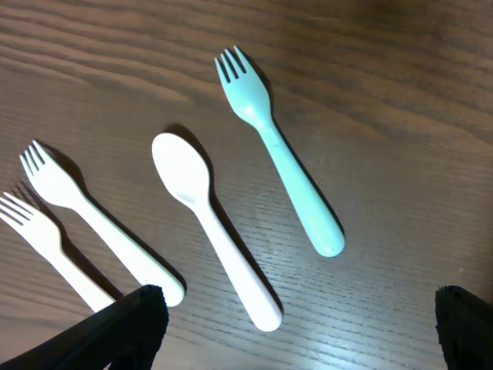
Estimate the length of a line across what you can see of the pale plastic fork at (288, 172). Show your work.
Physical span ≈ 15.9 cm
Opposite edges: (224, 51), (332, 256)
Apparent span = sqrt((332 - 224)^2 + (256 - 51)^2) = 232 px
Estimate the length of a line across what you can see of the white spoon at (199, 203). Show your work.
Physical span ≈ 15.9 cm
Opposite edges: (164, 133), (265, 331)
Apparent span = sqrt((265 - 164)^2 + (331 - 133)^2) = 222 px
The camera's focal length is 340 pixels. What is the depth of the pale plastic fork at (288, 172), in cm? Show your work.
Distance = focal length * physical span / apparent span = 340 * 15.9 / 232 = 23.3 cm
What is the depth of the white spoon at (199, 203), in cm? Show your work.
Distance = focal length * physical span / apparent span = 340 * 15.9 / 222 = 24.4 cm
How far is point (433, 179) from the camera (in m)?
0.231
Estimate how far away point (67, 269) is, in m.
0.248
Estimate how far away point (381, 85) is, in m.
0.225
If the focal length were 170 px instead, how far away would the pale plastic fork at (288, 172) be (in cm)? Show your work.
Distance = focal length * physical span / apparent span = 170 * 15.9 / 232 = 11.7 cm
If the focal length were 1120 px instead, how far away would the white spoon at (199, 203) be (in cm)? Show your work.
Distance = focal length * physical span / apparent span = 1120 * 15.9 / 222 = 80.2 cm
